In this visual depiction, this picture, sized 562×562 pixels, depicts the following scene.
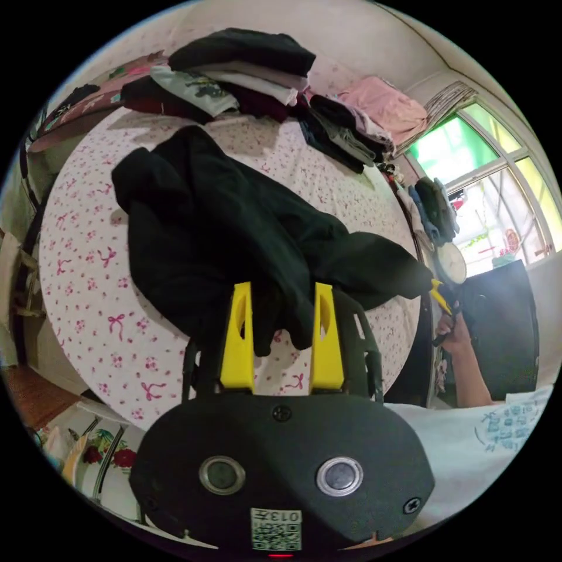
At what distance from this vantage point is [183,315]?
16.3 cm

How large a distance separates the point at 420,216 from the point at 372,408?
94.7cm

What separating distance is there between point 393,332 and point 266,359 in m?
0.35

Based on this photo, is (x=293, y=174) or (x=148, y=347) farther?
(x=293, y=174)

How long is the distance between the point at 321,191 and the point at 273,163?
127mm

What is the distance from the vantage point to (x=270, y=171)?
283 mm

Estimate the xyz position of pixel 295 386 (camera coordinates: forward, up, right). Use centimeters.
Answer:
(21.2, -14.5, 1.8)

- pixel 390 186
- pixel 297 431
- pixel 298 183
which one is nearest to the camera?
pixel 297 431

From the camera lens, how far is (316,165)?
1.210 feet

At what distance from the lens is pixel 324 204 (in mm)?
335

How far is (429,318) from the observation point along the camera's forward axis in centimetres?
54.8

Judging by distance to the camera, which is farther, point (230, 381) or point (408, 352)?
point (408, 352)

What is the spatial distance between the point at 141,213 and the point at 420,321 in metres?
0.83

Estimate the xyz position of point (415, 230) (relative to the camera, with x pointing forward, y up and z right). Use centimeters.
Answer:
(61.7, 26.6, 64.1)

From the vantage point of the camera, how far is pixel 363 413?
0.142ft

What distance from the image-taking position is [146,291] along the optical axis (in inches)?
5.65

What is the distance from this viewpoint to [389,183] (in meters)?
0.72

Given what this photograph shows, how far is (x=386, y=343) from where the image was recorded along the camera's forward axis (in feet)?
1.12

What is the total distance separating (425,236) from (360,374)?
36.94 inches

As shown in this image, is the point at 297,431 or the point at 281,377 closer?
the point at 297,431

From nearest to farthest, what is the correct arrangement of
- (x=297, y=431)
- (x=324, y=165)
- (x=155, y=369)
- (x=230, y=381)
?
(x=297, y=431)
(x=230, y=381)
(x=155, y=369)
(x=324, y=165)

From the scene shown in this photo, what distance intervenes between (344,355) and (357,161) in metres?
0.64

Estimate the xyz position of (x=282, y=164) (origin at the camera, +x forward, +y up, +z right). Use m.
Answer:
(0.306, 0.268, 0.000)
